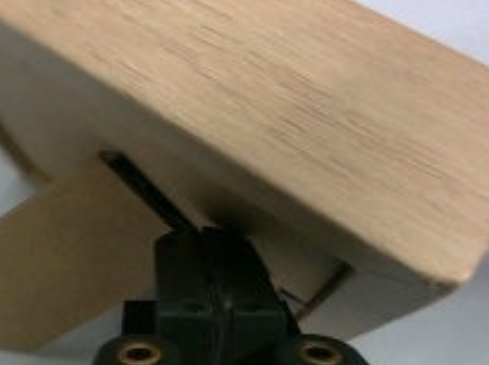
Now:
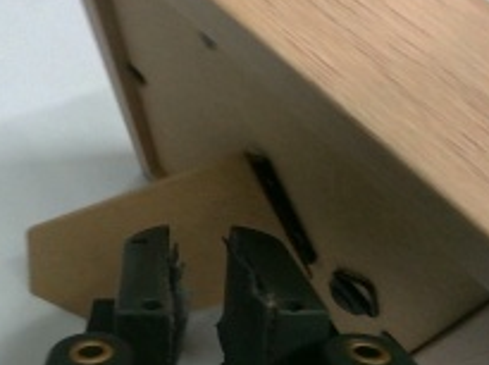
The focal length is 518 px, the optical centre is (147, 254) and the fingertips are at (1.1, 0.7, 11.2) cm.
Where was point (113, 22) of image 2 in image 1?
out of view
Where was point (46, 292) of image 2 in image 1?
out of view
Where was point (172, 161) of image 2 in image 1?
[43, 164]
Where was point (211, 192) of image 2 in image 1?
[76, 200]
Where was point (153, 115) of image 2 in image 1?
[7, 123]
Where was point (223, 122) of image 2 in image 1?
[70, 125]
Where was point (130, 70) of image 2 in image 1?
out of view
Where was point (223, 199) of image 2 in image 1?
[90, 204]
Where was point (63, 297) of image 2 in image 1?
out of view
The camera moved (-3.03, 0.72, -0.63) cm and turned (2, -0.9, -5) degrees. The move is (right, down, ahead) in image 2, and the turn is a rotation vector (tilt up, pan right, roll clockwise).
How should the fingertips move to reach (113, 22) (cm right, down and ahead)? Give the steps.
Match in image 1: out of view, so can't triangulate
Depth by eye ≈ 12.7 cm
Right of the camera = (x - centre x) × depth / focal length = (113 - 147) × 12.7 / 518 = -0.8 cm
Down from the camera = (y - centre y) × depth / focal length = (22 - 254) × 12.7 / 518 = -5.7 cm
Offset = (right, down, depth) - fingertips = (-0.8, -5.7, 12.7) - (1.1, 0.7, 11.2) = (-1.9, -6.4, 1.5) cm
Between the fingers? no
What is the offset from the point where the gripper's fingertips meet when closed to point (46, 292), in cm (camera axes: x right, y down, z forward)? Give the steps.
Match in image 1: out of view, so can't triangulate
Depth by eye ≈ 16.1 cm
Right of the camera = (x - centre x) × depth / focal length = (46 - 147) × 16.1 / 518 = -3.1 cm
Down from the camera = (y - centre y) × depth / focal length = (292 - 254) × 16.1 / 518 = 1.2 cm
Offset = (right, down, depth) - fingertips = (-3.1, 1.2, 16.1) - (1.1, 0.7, 11.2) = (-4.2, 0.5, 4.9) cm
Between the fingers? no
